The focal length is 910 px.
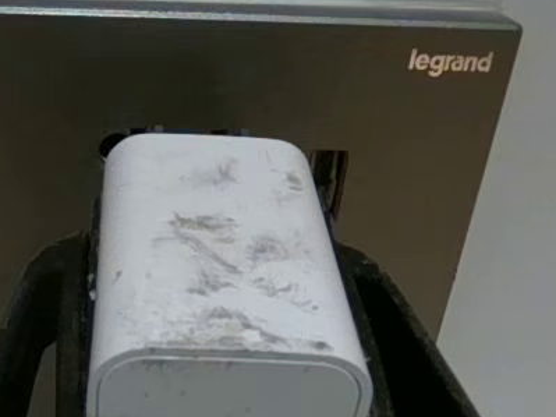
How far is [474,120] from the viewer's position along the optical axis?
148 mm

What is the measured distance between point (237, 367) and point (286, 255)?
0.017 meters

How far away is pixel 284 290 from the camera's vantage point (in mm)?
97

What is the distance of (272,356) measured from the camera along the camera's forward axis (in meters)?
0.089

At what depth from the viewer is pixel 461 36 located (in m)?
0.141

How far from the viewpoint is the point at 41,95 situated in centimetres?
13.2

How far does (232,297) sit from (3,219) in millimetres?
60

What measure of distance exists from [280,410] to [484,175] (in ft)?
0.268

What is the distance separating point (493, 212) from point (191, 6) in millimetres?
66

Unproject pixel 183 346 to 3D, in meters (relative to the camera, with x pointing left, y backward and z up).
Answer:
(0.009, -0.087, -0.013)

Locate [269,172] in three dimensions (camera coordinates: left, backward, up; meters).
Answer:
(0.001, -0.115, 0.004)

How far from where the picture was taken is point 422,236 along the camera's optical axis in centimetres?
15.7

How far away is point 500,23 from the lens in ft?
0.468

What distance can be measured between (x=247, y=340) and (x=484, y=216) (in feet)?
0.282

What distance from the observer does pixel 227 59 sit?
135 mm

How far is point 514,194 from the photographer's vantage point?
0.539 ft

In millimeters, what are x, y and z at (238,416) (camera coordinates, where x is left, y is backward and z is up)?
(4, -92, -21)
